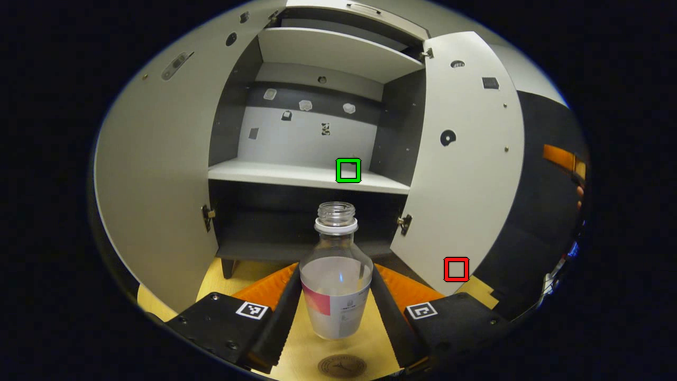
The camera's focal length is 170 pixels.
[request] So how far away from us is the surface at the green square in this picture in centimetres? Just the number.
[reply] 53.9
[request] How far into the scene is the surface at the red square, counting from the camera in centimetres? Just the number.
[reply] 21.8
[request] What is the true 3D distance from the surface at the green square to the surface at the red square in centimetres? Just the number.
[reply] 43.8
